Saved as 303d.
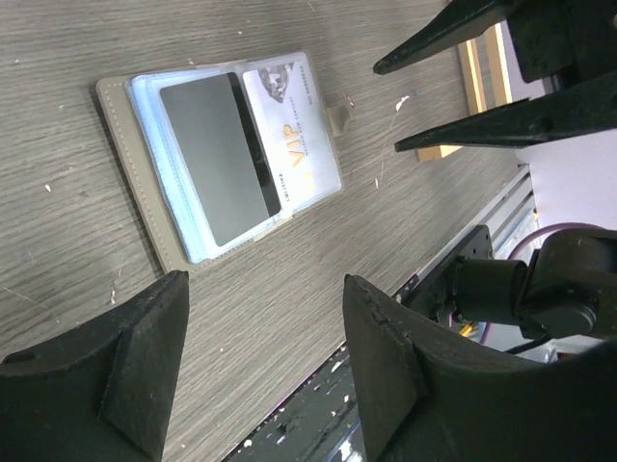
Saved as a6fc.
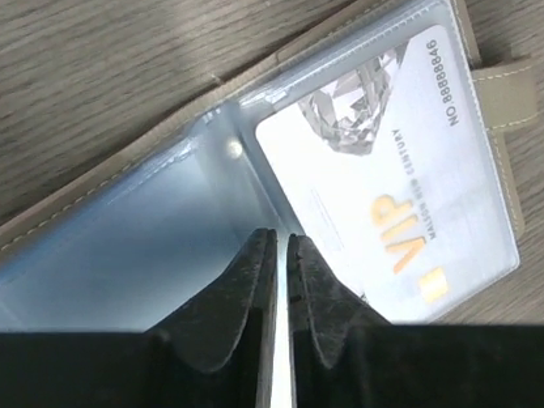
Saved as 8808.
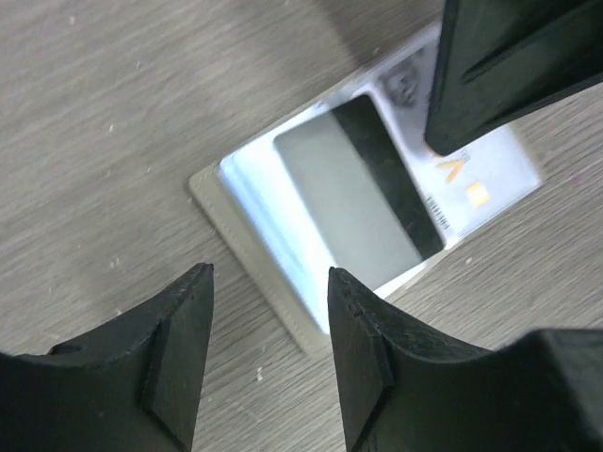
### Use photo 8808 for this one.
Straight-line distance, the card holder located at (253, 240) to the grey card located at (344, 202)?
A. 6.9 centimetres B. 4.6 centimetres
B. 4.6 centimetres

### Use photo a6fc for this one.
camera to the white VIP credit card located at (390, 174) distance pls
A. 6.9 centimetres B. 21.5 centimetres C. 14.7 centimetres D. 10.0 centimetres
C. 14.7 centimetres

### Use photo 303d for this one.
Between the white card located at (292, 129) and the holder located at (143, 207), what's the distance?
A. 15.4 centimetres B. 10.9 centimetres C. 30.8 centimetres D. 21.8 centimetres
B. 10.9 centimetres

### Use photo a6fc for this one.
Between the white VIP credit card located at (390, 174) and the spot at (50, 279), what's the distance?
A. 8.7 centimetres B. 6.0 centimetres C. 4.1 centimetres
A. 8.7 centimetres

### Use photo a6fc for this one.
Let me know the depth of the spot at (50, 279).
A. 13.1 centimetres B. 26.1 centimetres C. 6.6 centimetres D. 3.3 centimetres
A. 13.1 centimetres

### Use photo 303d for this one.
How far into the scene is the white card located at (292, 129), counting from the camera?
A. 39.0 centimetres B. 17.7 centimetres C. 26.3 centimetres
C. 26.3 centimetres

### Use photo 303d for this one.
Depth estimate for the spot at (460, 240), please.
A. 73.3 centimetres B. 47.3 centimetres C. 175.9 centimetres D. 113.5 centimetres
B. 47.3 centimetres

